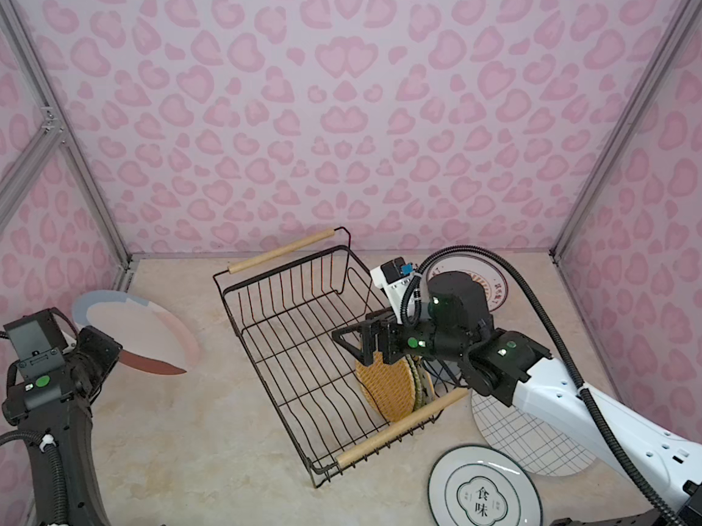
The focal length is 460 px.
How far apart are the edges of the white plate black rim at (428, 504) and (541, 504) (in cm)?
20.2
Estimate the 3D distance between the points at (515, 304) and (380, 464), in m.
0.54
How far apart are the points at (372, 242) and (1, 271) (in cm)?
84.0
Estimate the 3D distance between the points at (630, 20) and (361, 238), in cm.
69.6
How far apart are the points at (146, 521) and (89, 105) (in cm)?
82.6
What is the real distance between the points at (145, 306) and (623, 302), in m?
1.06
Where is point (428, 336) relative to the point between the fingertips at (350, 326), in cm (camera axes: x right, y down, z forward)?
10.2, 0.7, -10.2
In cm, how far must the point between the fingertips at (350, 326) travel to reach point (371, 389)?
25.5
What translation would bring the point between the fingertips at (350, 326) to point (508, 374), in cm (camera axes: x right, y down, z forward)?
16.9, 4.0, -21.3
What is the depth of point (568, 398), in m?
0.50
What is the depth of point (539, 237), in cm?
123.5
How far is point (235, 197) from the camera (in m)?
1.12
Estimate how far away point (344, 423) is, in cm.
90.2
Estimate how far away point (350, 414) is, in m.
0.91
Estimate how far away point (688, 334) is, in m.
0.85
